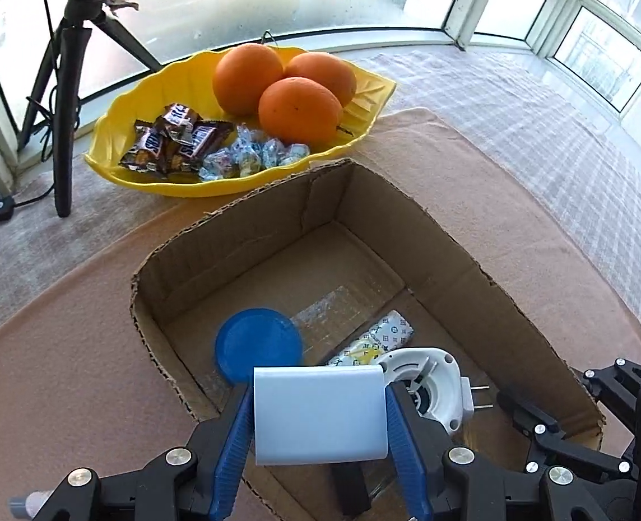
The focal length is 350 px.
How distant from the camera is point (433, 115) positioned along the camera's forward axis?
0.41m

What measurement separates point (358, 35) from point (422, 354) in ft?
1.85

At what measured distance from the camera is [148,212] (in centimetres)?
25.4

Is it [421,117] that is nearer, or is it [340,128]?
[340,128]

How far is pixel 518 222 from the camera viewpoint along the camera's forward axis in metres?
0.33

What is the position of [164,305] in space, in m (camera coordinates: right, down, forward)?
(-0.093, 0.025, 0.190)

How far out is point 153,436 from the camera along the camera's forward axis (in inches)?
6.50

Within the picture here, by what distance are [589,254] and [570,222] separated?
4.9 centimetres

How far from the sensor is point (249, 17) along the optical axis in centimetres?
37.1

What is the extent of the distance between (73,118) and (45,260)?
0.12 metres

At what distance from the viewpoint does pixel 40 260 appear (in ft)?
0.70

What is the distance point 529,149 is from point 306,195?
0.41 meters

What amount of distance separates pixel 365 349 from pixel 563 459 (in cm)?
14.1

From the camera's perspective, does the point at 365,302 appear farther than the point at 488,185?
No

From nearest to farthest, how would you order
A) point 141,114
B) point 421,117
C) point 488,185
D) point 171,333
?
point 171,333 < point 141,114 < point 488,185 < point 421,117

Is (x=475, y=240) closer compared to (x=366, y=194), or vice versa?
(x=366, y=194)

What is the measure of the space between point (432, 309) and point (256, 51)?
0.918ft

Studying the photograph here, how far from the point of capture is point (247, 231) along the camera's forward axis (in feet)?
0.68

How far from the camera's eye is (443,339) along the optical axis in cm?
23.0

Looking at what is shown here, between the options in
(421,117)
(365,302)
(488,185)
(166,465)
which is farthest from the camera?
(421,117)

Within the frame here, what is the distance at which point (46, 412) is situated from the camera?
6.07 inches

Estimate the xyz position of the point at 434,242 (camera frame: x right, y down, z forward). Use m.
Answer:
(0.072, -0.013, 0.212)

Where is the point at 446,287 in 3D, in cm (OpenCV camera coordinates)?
(8.4, 1.6, 21.9)
